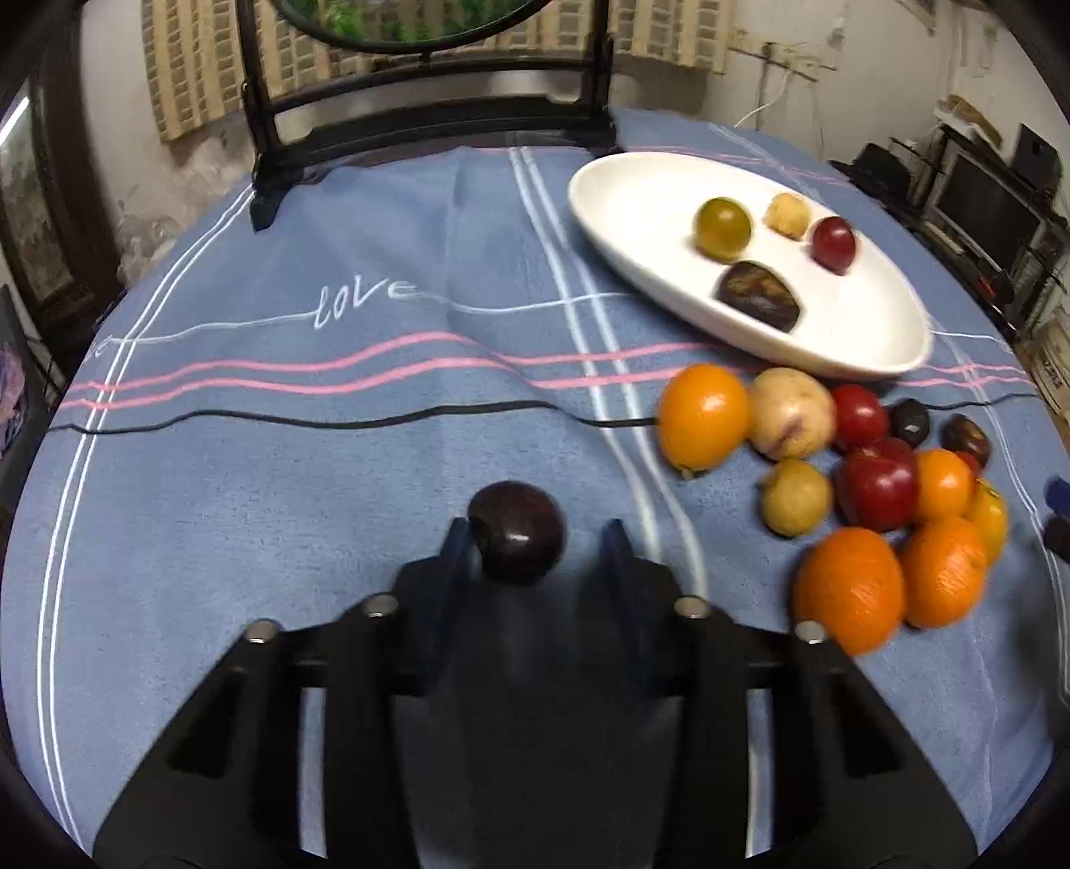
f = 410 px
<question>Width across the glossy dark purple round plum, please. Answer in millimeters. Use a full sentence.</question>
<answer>Side to side, the width of the glossy dark purple round plum is about 26mm.</answer>
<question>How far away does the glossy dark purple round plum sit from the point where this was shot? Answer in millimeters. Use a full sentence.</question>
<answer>From where the picture was taken, the glossy dark purple round plum is about 110mm away.</answer>
